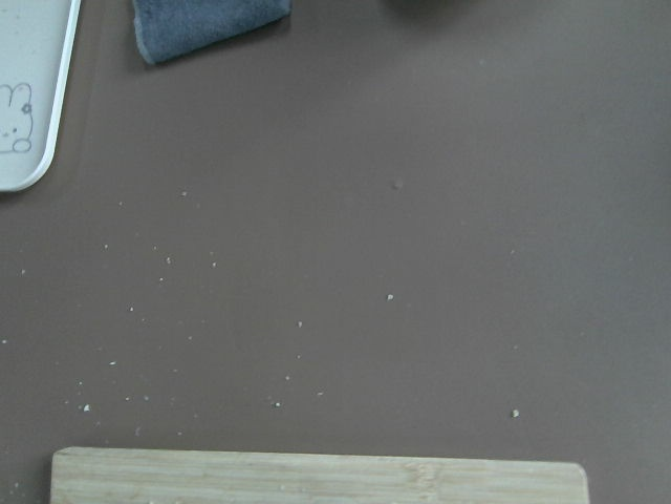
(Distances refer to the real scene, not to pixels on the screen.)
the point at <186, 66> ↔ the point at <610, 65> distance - 30.3 centimetres.
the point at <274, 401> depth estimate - 31.7 centimetres.
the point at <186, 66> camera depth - 38.0 centimetres.
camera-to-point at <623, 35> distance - 31.2 centimetres.
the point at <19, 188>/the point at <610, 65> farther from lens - The point at <19, 188>.
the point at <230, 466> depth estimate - 30.4 centimetres.
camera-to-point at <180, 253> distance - 35.1 centimetres.
